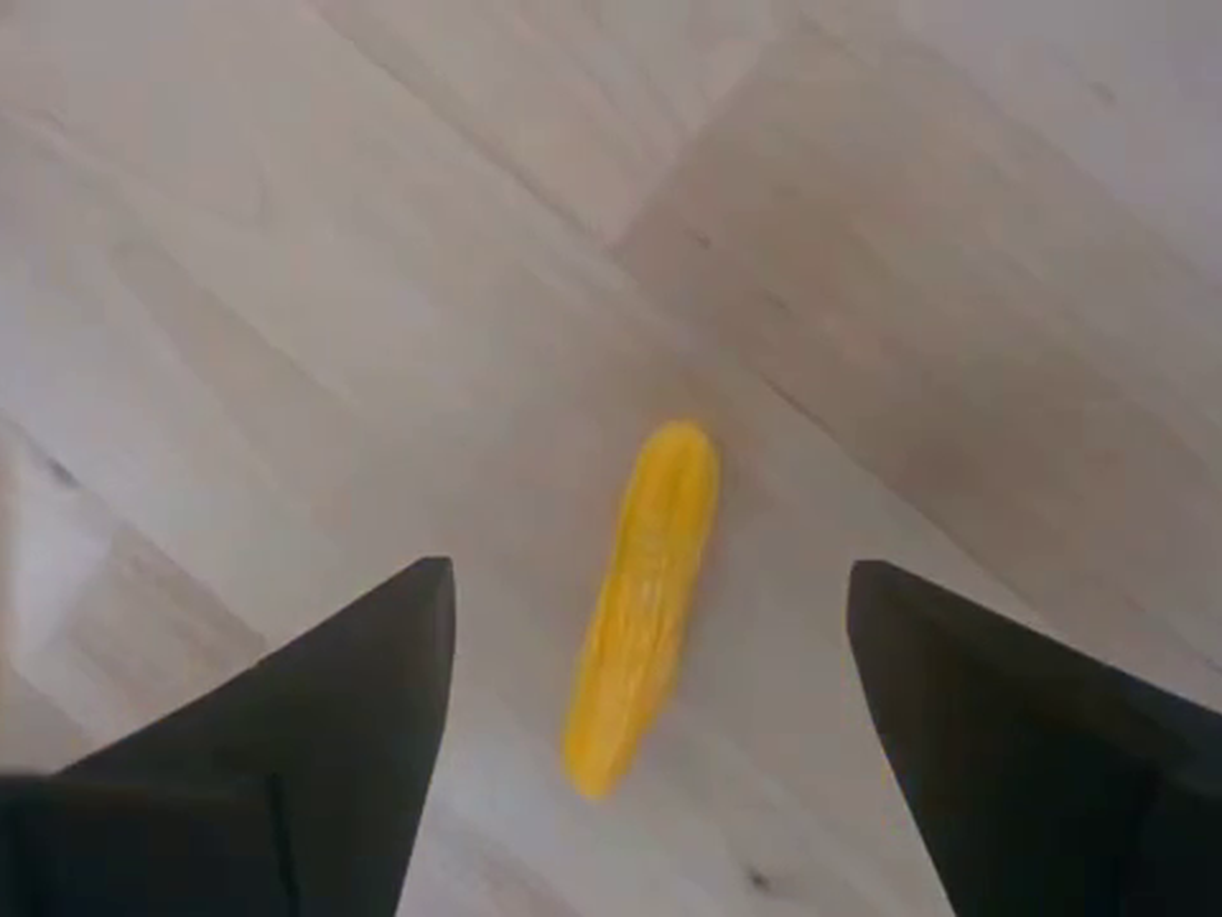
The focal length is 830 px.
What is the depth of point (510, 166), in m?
0.113
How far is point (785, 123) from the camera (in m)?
0.105
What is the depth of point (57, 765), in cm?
15.5
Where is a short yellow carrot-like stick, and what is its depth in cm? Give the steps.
Pixel: (642, 612)
Edge pixels: (598, 598), (687, 620)
Size in pixels = sqrt((687 - 598)^2 + (620 - 598)^2) = 92 px
Real size: about 1.3 cm
Depth = focal length * real size / size in pixels = 830 * 1.3 / 92 = 11.7 cm
